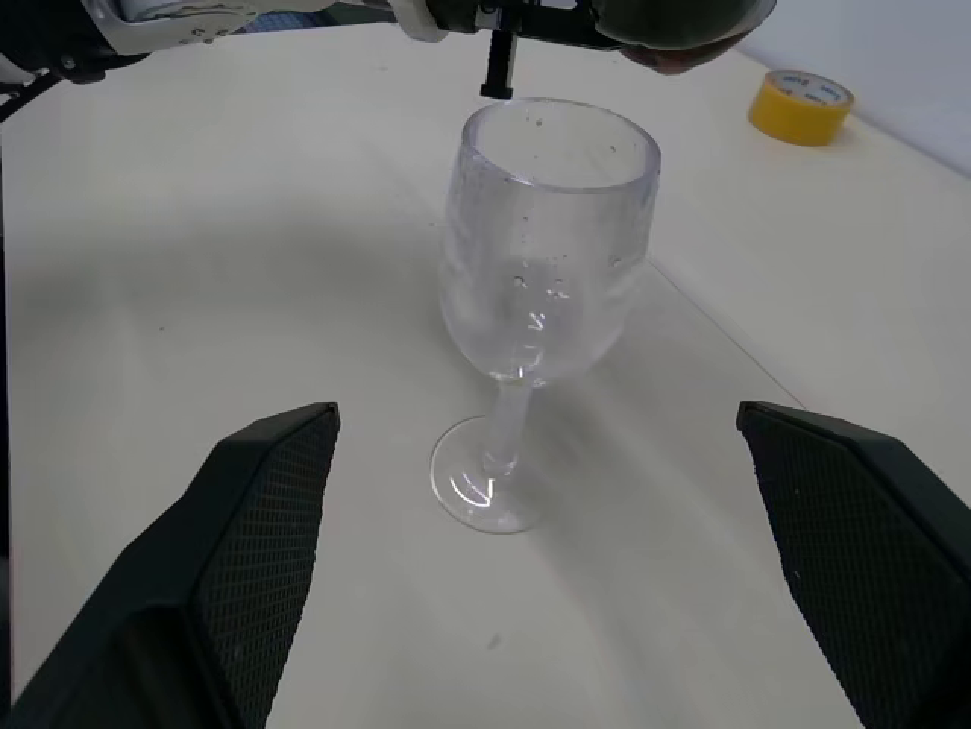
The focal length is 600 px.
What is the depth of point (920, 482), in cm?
6.9
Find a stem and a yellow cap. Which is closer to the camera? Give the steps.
Stem: at (504, 432), depth: about 28.3 cm
Yellow cap: at (800, 107), depth: about 55.1 cm
Compare the depths: 28.3 < 55.1
Answer: stem
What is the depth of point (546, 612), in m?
0.252
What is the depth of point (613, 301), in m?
0.200
